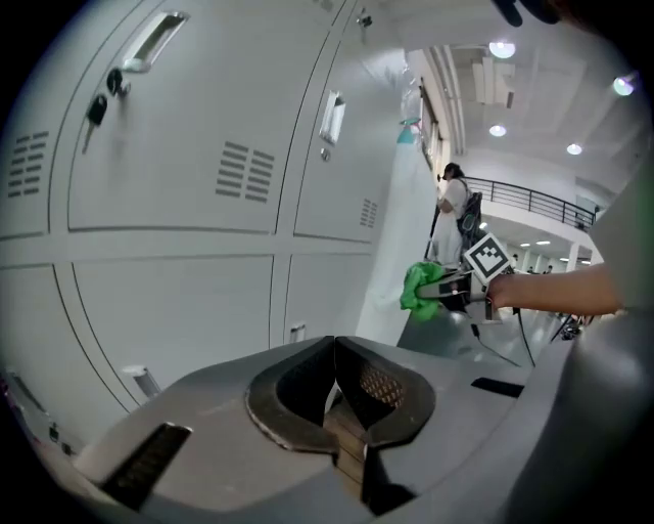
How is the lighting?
The scene is brightly lit, with ceiling lights on in the background.
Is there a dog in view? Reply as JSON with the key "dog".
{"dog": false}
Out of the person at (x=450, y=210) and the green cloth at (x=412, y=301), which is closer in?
the green cloth
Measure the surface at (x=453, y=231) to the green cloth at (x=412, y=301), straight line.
146.1 cm
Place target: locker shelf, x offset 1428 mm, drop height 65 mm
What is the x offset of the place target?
1428 mm
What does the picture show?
A wide-angle view over a gripper shows pale grey lockers on the left, and on the right an arm with a handheld device by a green cloth, with a person standing behind.
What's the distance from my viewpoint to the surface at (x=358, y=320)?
52.6 cm
